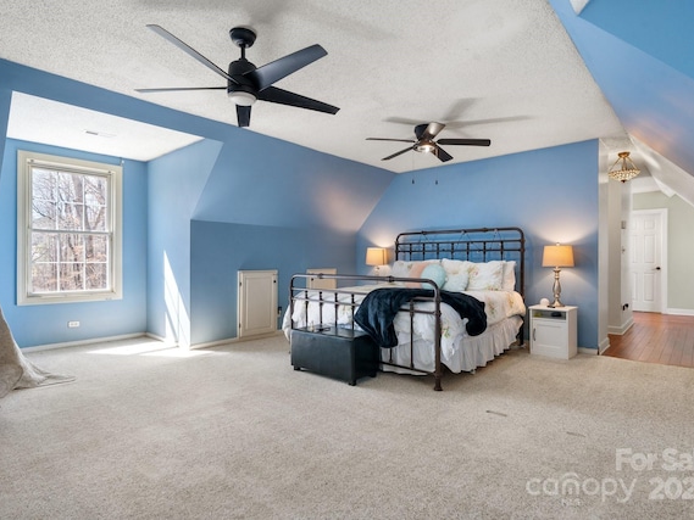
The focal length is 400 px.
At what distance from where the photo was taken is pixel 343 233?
23.7ft

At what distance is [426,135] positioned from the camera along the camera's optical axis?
402 cm

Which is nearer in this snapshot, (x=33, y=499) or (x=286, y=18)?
(x=33, y=499)

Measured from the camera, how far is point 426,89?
344 cm

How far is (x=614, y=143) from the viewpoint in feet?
16.1

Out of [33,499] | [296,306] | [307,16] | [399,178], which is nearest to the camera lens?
[33,499]

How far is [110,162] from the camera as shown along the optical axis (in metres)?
5.61

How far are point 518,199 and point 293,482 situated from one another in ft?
15.4

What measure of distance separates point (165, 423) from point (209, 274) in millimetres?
2732

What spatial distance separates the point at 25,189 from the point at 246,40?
3.98 meters

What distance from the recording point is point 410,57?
9.53 ft

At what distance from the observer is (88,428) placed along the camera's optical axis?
280 centimetres

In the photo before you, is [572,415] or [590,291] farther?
[590,291]

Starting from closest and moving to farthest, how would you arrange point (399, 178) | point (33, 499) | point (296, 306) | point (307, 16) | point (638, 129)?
point (33, 499) < point (307, 16) < point (638, 129) < point (296, 306) < point (399, 178)

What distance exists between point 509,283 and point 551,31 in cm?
313

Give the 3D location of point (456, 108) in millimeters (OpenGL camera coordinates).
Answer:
(1061, 1459, -3874)

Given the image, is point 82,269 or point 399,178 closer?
point 82,269

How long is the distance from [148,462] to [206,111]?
3.23m

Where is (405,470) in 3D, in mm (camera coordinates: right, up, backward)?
(318, -1146, -2180)

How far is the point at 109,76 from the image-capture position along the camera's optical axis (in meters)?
3.29

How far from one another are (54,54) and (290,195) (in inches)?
128

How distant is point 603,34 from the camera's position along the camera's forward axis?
6.51 feet

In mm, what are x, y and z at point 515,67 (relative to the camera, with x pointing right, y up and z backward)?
(1267, 1449, -3014)
